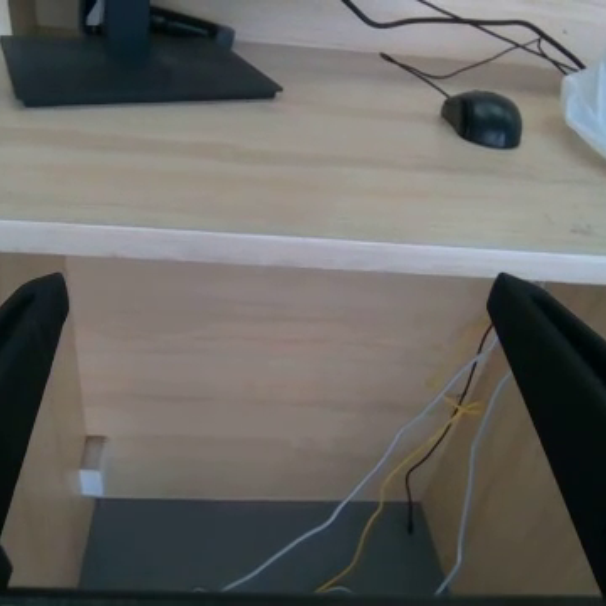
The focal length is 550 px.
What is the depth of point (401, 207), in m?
0.33
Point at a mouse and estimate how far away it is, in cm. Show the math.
Position in the image: (480, 111)
Endpoints: (444, 108), (520, 127)
Size in pixels = √((520 - 444)² + (127 - 108)²) = 78 px
True size ≈ 6.3 cm
Depth = focal length × true size / size in pixels = 550 × 6.3 / 78 = 44.4 cm
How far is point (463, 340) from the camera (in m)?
0.91
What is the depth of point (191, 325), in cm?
87.3
